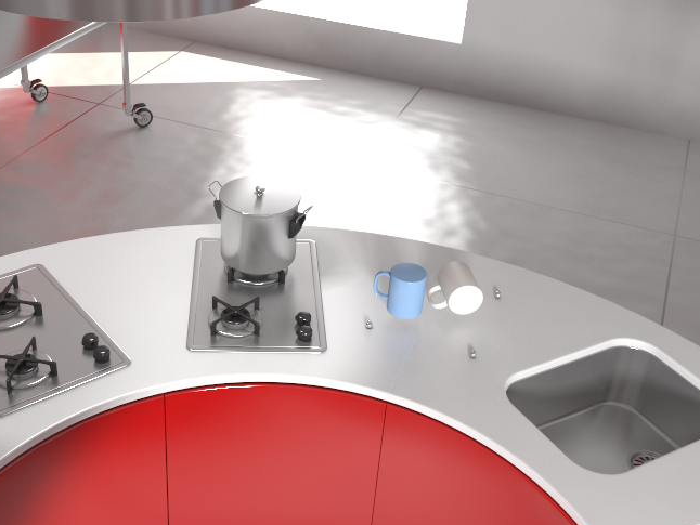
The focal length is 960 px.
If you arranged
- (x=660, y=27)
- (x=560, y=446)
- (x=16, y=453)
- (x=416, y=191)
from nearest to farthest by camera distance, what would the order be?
1. (x=16, y=453)
2. (x=560, y=446)
3. (x=416, y=191)
4. (x=660, y=27)

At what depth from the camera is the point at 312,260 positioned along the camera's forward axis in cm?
235

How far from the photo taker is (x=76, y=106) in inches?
200

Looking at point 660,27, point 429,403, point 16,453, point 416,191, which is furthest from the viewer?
point 660,27

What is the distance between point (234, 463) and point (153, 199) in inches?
94.2

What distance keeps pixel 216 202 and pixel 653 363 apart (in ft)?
3.45

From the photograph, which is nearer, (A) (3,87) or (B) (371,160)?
(B) (371,160)

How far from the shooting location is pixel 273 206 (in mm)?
2159

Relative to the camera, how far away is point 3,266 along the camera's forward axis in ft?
7.33

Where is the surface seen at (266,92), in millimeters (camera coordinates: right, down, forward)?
(-477, -967, 5410)

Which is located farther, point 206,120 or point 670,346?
point 206,120

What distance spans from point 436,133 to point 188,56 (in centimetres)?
170

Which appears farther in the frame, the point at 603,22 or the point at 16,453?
the point at 603,22

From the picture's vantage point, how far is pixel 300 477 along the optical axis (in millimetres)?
2142

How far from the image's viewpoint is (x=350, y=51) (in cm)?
568

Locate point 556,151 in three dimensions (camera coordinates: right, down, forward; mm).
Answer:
(1069, -581, 5031)

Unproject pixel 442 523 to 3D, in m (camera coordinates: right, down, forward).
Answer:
(0.19, 0.55, 2.06)

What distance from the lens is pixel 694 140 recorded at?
17.2 ft

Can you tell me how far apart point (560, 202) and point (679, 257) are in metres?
0.60

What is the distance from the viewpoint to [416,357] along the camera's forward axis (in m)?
2.07

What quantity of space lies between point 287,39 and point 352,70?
1.46ft

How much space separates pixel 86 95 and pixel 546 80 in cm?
255

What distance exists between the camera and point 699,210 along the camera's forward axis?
4594 millimetres
